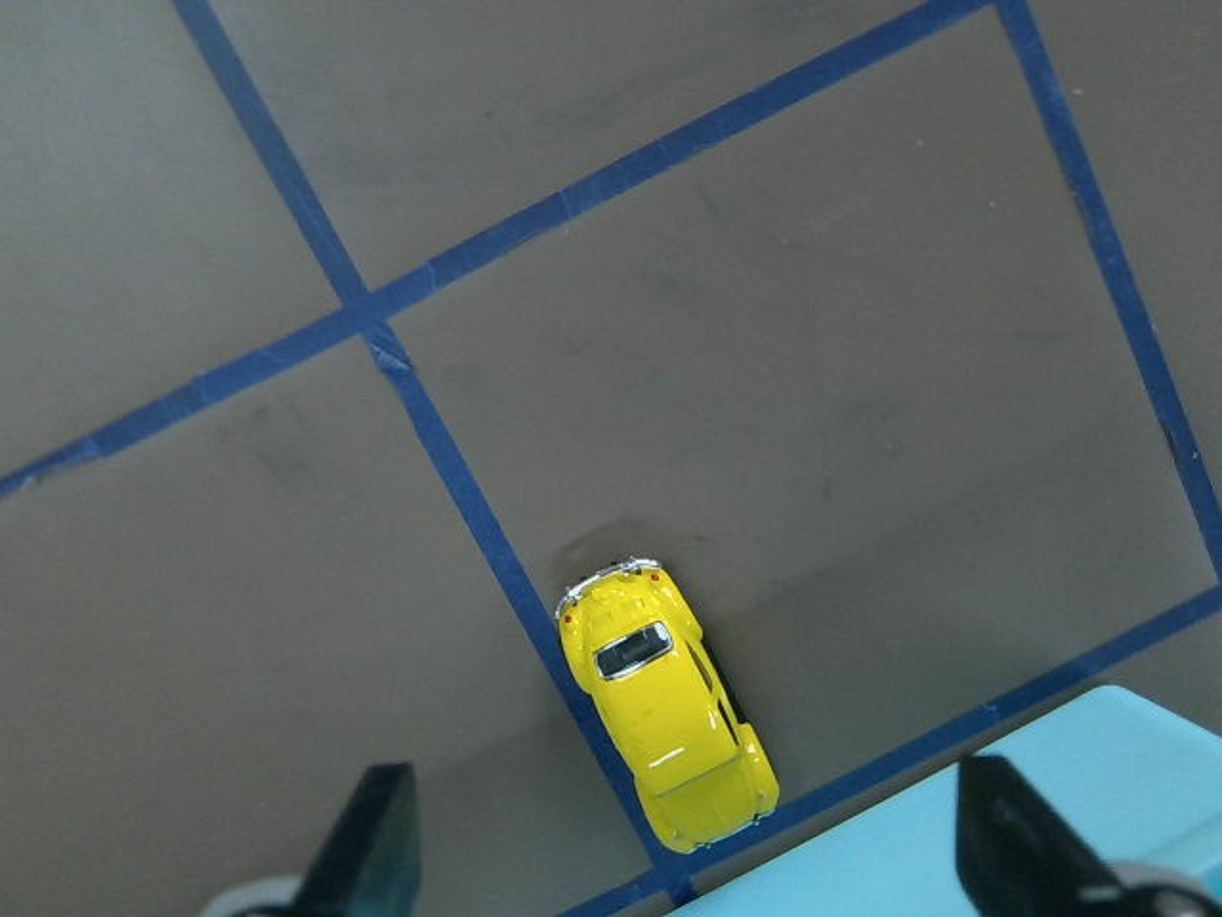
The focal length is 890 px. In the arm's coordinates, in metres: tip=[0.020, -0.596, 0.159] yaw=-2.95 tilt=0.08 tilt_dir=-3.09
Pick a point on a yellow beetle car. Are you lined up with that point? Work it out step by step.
Yellow beetle car: at (638, 658)
Going straight down, the gripper lands at: (616, 572)
Offset right in the image ~ 0.006 m
Offset up in the image ~ -0.024 m
Image right, in the arm's axes = (cos(yaw), sin(yaw)) = (cos(-2.95), sin(-2.95)) = (-0.982, -0.190)
Image up, in the arm's axes = (-sin(yaw), cos(yaw)) = (0.190, -0.982)
Move = offset right * image right + offset up * image up = 0.006 * (-0.982, -0.190) + (-0.024) * (0.190, -0.982) = (-0.010, 0.022) m
Goal = tip + move = (0.020, -0.596) + (-0.010, 0.022) = (0.010, -0.574) m
Length of the move = sqrt((-0.010)**2 + 0.022**2) = 0.024 m
Lined up (within 0.02 m)? 0.024 >= 0.02, so no
